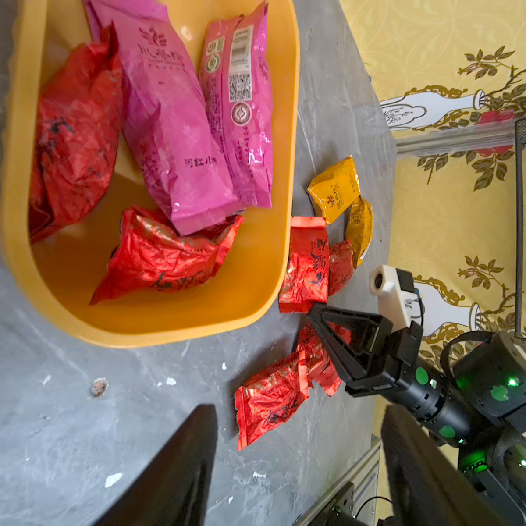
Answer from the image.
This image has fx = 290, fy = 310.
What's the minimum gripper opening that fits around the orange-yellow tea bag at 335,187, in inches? 2.3 in
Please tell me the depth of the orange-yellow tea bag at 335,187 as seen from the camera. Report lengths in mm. 392 mm
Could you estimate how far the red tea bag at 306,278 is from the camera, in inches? 12.7 in
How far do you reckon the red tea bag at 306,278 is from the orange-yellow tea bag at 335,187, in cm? 13.6 cm
